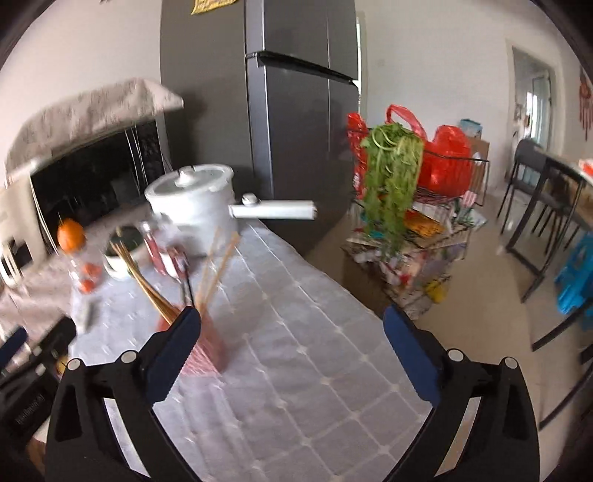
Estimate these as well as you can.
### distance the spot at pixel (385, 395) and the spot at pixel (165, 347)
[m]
0.310 metres or so.

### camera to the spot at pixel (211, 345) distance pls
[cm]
Roughly 29.5 centimetres.

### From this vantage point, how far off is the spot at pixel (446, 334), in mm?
I'd estimate 637 millimetres.

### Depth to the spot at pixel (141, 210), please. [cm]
The depth is 64.6 centimetres.

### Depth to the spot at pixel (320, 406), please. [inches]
The depth is 10.1 inches.

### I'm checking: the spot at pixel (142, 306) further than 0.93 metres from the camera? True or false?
False.

